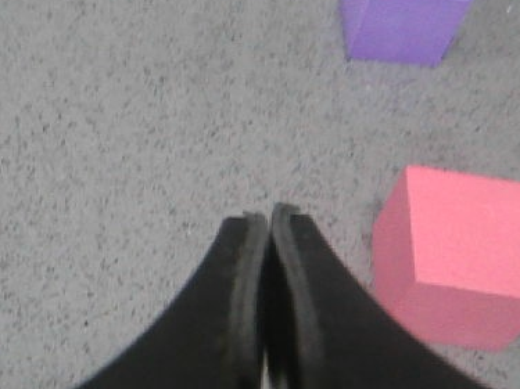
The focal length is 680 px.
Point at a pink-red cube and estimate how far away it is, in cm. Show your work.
Pixel: (461, 262)
Endpoints: (453, 344), (475, 176)
Apparent span = sqrt((475 - 453)^2 + (344 - 176)^2) = 169 px
Real span: about 7.8 cm
Distance from the camera = focal length * real span / apparent span = 680 * 7.8 / 169 = 31.4 cm
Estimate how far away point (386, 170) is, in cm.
38.5
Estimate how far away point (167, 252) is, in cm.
33.3
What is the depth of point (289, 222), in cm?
11.6
